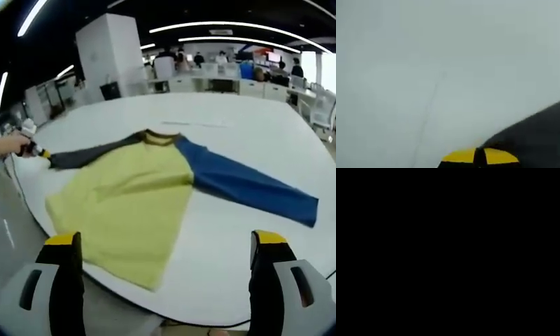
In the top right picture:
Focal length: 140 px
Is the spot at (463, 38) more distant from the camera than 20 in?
No.
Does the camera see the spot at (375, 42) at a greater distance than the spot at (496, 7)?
No.
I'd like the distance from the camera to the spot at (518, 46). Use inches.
8.1
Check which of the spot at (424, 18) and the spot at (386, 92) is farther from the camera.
spot at (424, 18)
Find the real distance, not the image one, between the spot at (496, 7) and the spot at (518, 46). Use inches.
5.0
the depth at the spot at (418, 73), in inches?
7.2
